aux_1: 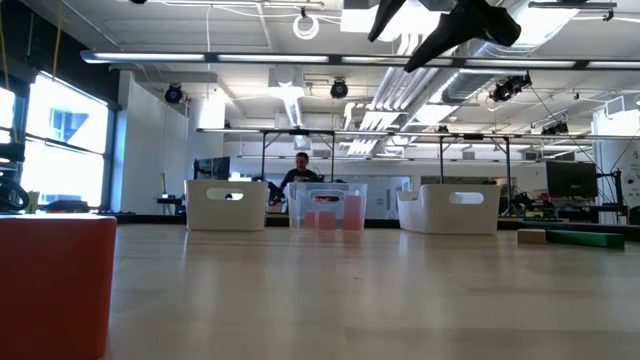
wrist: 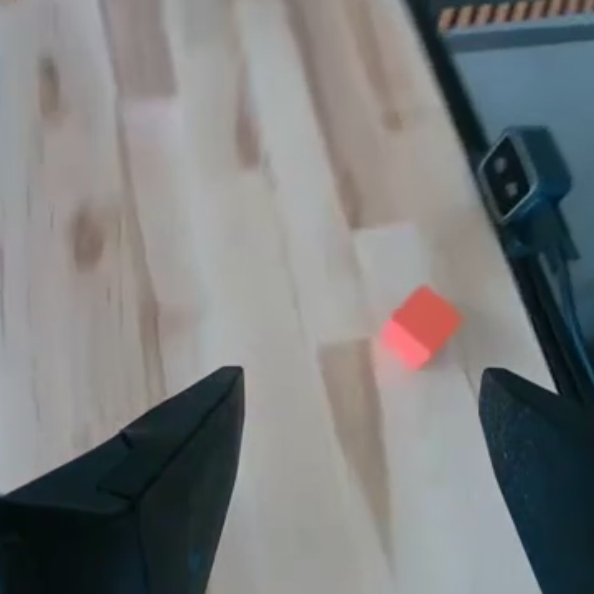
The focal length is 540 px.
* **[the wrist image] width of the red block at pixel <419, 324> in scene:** 3 centimeters
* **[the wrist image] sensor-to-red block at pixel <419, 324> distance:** 28 centimeters
